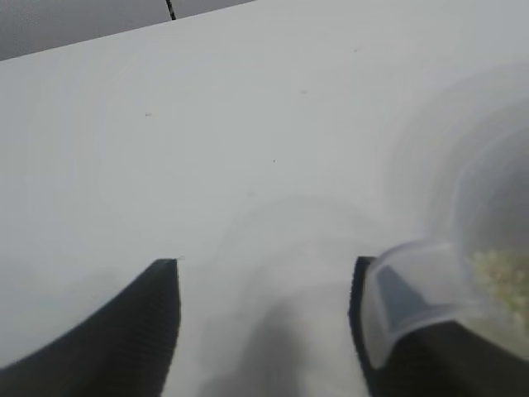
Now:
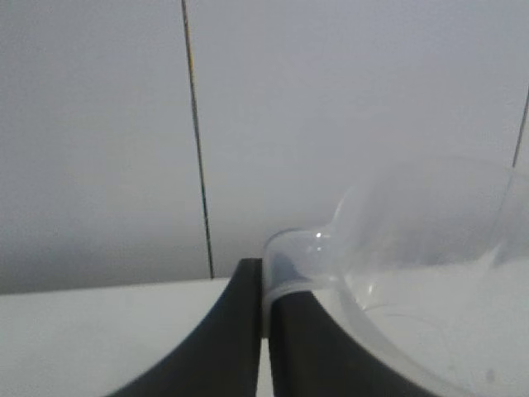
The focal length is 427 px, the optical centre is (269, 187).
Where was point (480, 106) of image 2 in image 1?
out of view
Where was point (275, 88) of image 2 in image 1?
out of view
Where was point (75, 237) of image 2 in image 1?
out of view
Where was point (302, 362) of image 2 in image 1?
on the gripper
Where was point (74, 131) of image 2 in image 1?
out of view
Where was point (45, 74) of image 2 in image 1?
out of view
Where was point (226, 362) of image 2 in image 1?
on the gripper
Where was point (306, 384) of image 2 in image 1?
on the gripper
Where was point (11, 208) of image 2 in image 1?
out of view
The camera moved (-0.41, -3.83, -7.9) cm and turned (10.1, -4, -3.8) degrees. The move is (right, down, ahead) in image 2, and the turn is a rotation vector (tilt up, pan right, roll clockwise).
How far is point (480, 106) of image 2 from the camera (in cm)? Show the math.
Match in image 1: out of view, so can't triangulate
Depth by eye ≈ 46.7 cm
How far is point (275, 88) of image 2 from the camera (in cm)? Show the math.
Match in image 1: out of view, so can't triangulate
Depth by eye ≈ 43.5 cm
